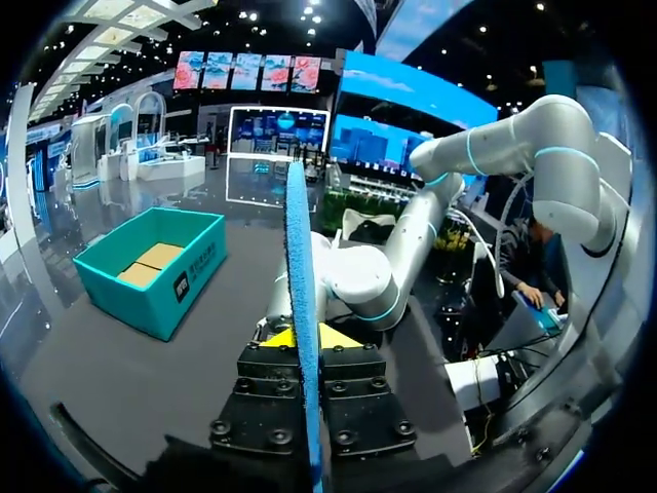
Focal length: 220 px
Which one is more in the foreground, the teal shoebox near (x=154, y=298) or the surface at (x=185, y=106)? the teal shoebox near (x=154, y=298)
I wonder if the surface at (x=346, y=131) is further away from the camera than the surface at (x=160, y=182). no
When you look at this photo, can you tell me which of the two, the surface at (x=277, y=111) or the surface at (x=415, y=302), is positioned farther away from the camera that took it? the surface at (x=277, y=111)
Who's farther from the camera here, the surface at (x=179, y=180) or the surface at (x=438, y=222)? the surface at (x=179, y=180)
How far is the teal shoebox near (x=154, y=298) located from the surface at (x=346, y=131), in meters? 2.18 metres
